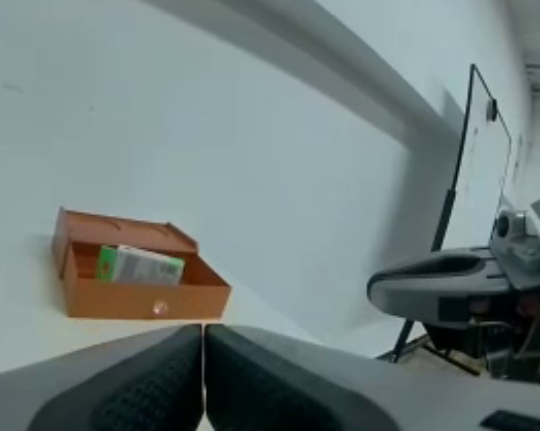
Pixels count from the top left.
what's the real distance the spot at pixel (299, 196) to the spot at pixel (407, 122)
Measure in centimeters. Approximately 90.7cm.
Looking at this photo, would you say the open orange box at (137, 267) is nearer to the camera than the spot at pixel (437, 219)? Yes.
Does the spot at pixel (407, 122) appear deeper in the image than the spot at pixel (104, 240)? Yes.
